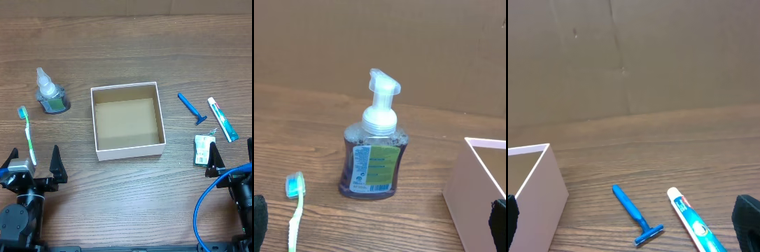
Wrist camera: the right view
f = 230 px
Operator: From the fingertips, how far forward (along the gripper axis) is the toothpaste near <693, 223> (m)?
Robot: The toothpaste near <693, 223>: 0.126 meters.
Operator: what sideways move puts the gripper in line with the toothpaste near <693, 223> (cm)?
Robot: My estimate is 8.4 centimeters right.
